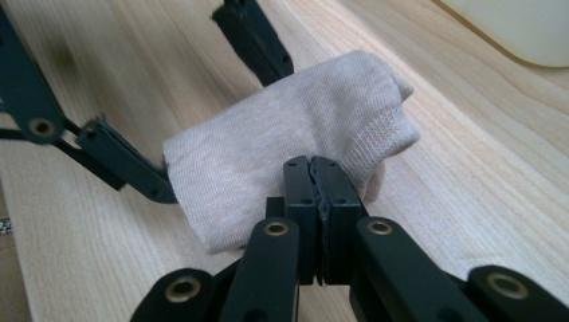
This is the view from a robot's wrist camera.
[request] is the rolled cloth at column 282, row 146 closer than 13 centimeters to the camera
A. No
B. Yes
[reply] B
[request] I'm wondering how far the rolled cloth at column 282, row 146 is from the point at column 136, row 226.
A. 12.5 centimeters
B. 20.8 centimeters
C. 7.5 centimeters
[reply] C
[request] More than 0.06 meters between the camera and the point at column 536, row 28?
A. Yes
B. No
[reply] A
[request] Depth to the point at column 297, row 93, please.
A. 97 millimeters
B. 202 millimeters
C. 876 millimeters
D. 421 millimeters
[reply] A
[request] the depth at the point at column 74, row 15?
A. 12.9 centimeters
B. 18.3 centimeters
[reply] B
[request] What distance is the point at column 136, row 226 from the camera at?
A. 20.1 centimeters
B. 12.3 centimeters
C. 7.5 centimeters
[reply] B
